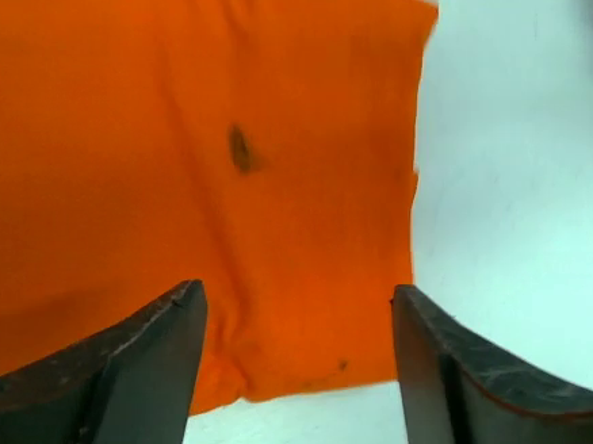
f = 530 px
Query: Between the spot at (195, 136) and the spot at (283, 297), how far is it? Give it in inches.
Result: 3.4
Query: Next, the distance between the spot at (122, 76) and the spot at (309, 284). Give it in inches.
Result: 5.0
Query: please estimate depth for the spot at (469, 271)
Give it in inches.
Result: 13.4
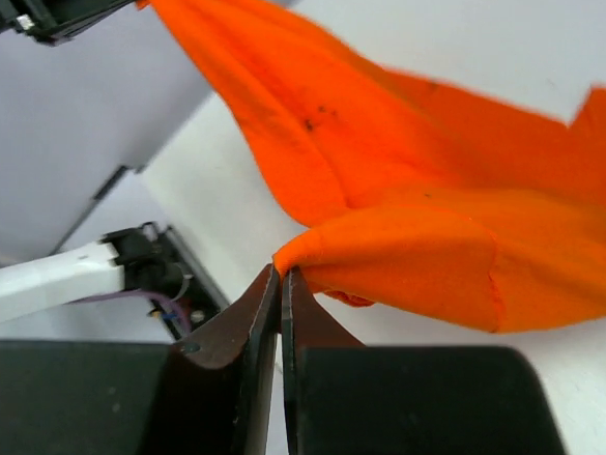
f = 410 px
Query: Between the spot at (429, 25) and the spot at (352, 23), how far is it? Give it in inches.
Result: 5.7
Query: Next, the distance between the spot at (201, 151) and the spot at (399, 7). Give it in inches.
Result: 17.6
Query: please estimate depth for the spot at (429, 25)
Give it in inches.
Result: 26.4
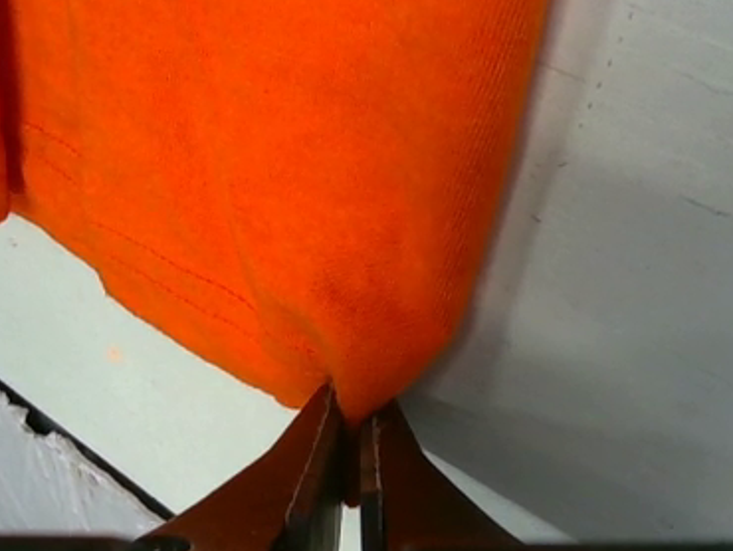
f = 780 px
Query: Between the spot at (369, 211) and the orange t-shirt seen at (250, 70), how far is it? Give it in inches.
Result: 1.1
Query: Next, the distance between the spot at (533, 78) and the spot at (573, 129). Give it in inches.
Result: 0.3
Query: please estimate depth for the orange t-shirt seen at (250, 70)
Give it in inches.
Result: 4.8
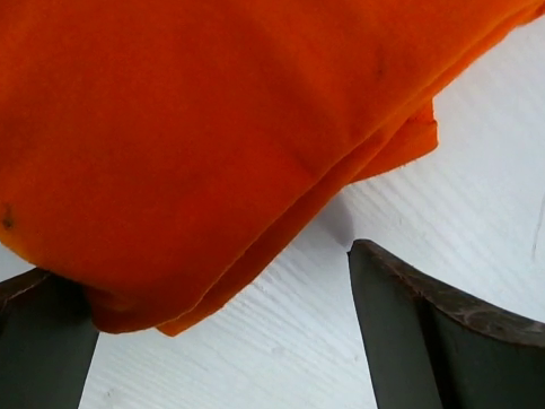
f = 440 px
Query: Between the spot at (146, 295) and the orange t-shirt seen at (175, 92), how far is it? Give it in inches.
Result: 2.1
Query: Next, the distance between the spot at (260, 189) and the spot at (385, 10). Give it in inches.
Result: 2.2
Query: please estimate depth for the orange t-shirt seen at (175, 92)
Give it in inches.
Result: 4.4
